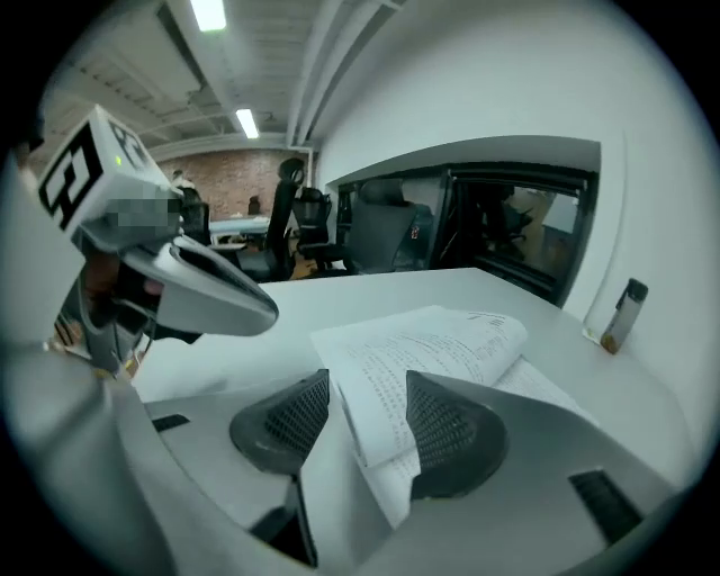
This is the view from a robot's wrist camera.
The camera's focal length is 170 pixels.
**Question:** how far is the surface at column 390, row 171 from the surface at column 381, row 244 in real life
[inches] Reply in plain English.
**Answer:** A string stretched from the surface at column 381, row 244 to the surface at column 390, row 171 would measure 37.5 in.

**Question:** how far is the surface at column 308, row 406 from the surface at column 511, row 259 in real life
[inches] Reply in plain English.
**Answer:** A string stretched from the surface at column 511, row 259 to the surface at column 308, row 406 would measure 65.8 in.

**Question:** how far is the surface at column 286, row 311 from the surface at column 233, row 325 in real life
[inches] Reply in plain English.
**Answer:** A string stretched from the surface at column 233, row 325 to the surface at column 286, row 311 would measure 7.6 in.

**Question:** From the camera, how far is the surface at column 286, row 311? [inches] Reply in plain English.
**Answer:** The surface at column 286, row 311 sits 10.8 in from the camera.

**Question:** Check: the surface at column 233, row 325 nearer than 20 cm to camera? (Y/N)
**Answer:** Y

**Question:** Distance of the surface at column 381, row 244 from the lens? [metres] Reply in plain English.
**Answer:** From where the picture was taken, the surface at column 381, row 244 is about 1.084 m away.

